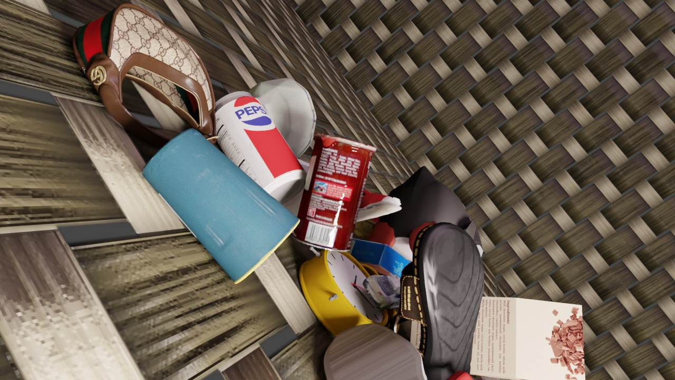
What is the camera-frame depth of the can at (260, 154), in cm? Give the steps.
Edge pixels: (221, 98), (288, 200)
True span parallel to the image plane ≈ 14.6 cm
Span in the image = √((288 - 221)² + (200 - 98)²) = 122 px
Focal length ≈ 480 px
Distance from the camera = focal length × true span / span in the image = 480 × 14.6 / 122 = 57.4 cm
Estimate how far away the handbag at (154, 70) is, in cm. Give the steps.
Edge pixels: (126, 3), (208, 137)
True span parallel to the image plane ≈ 16.0 cm
Span in the image = √((208 - 126)² + (137 - 3)²) = 157 px
Distance from the camera = focal length × true span / span in the image = 480 × 16.0 / 157 = 48.9 cm
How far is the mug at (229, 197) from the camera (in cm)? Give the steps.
Edge pixels: (163, 145), (271, 254)
True span parallel to the image plane ≈ 13.1 cm
Span in the image = √((271 - 163)² + (254 - 145)²) = 153 px
Distance from the camera = focal length × true span / span in the image = 480 × 13.1 / 153 = 41.1 cm
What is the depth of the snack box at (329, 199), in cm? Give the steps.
Edge pixels: (346, 139), (317, 247)
True span parallel to the image plane ≈ 12.7 cm
Span in the image = √((346 - 317)² + (247 - 139)²) = 112 px
Distance from the camera = focal length × true span / span in the image = 480 × 12.7 / 112 = 54.4 cm
